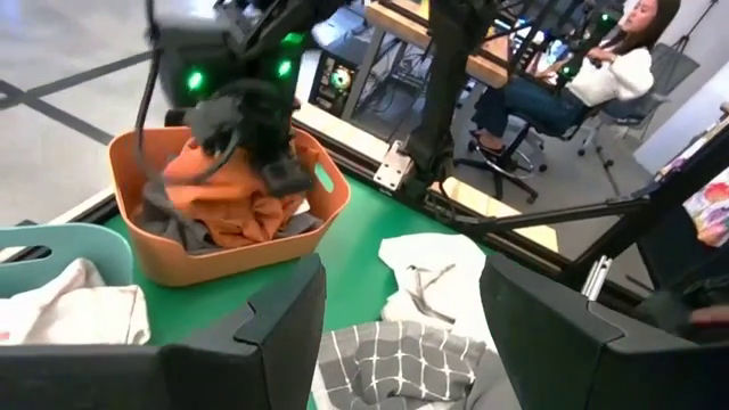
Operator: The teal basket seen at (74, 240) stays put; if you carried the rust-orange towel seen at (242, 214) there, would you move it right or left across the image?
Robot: left
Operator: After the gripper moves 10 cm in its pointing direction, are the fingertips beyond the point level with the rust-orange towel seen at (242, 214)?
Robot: nope
